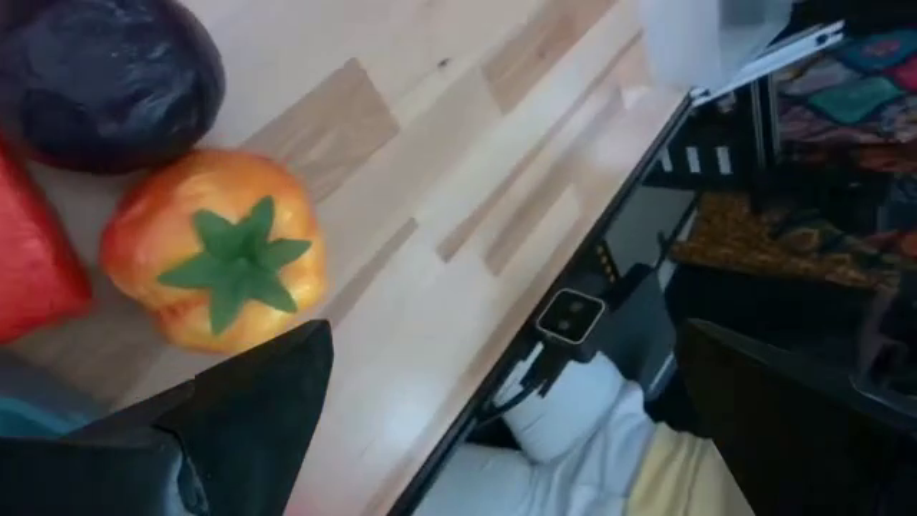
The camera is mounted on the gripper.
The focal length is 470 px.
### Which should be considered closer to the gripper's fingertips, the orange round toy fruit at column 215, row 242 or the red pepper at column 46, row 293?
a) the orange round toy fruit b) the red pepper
a

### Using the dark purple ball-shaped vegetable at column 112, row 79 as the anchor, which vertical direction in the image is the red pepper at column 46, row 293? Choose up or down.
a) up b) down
b

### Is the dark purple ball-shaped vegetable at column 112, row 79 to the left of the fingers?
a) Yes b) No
a

